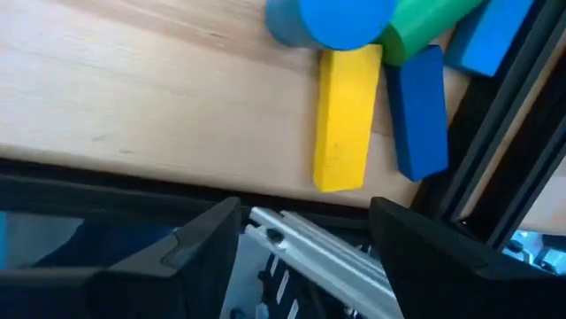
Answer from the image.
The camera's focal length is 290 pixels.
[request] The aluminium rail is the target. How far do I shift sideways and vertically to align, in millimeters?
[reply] 3 mm to the right, 42 mm down
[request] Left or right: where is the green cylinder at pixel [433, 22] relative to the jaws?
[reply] Right
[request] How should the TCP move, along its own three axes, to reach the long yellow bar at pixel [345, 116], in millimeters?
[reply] 22 mm to the right, 24 mm up, 51 mm forward
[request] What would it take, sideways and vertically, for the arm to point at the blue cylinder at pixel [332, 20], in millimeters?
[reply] 5 mm to the right, 64 mm up
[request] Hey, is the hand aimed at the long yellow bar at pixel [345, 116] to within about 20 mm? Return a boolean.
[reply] False
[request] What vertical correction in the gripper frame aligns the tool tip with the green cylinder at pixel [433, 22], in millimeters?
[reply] 68 mm up
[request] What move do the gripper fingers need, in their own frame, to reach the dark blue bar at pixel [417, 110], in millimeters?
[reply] 64 mm to the right, 25 mm up, 60 mm forward
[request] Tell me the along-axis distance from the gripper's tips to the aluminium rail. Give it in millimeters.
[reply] Roughly 22 mm
